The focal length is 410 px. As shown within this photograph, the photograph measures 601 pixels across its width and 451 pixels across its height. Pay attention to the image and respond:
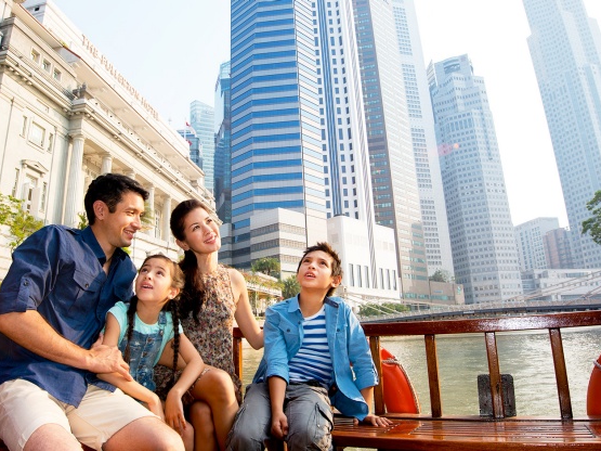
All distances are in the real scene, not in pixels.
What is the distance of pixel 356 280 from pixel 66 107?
5372cm

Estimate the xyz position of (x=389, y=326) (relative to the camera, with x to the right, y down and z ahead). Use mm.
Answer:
(588, 669, 2717)

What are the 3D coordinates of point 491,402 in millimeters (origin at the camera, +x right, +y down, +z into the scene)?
(1131, 1050, 2423)

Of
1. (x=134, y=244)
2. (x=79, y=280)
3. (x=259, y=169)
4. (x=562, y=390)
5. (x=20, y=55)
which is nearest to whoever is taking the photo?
(x=79, y=280)

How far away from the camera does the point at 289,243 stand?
201 ft

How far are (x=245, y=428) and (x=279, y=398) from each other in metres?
0.26

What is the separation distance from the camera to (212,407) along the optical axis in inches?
81.6

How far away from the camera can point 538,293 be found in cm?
5499

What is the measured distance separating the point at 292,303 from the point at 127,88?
4033 centimetres

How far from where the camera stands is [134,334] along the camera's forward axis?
82.7 inches

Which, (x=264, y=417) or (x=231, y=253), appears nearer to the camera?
(x=264, y=417)

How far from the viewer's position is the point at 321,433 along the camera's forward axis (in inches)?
76.7

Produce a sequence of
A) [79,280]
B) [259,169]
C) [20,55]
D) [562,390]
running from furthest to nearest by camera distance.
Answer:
[259,169] → [20,55] → [562,390] → [79,280]

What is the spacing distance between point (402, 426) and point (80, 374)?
63.9 inches

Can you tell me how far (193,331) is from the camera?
2.43 m

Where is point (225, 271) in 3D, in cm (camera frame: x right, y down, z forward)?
(-50, 31, 278)

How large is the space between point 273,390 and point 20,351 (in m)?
1.16

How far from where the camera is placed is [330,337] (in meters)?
2.43

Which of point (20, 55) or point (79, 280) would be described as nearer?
point (79, 280)

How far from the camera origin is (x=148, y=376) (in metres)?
2.17

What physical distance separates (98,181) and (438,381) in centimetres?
236

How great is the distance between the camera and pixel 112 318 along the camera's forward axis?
2.00 meters
